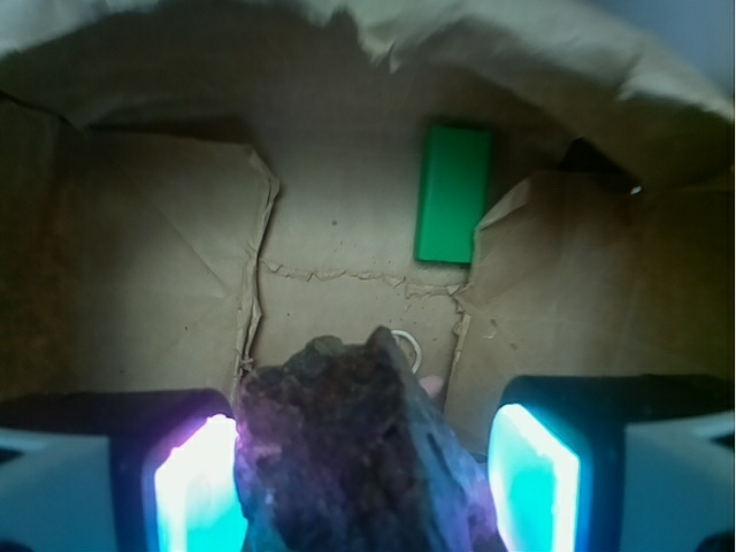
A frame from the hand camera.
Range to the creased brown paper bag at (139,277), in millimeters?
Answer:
approx. 189 millimeters
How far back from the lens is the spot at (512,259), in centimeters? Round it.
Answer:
approx. 19 centimeters
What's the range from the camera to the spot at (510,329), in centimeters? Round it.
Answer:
approx. 19 centimeters
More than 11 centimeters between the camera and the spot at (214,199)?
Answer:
yes
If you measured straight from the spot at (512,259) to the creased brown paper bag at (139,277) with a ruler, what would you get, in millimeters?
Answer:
approx. 188 millimeters
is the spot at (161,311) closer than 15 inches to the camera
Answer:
yes
